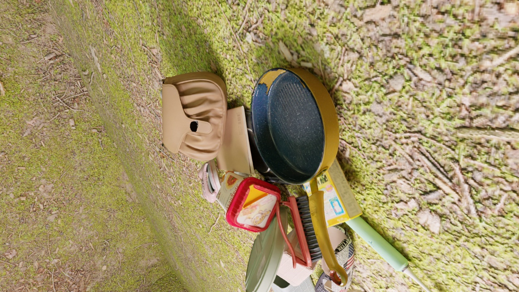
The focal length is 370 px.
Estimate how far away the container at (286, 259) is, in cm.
83.8
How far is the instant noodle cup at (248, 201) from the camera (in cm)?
85.7
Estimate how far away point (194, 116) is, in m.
0.789
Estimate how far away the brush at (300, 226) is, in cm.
76.3
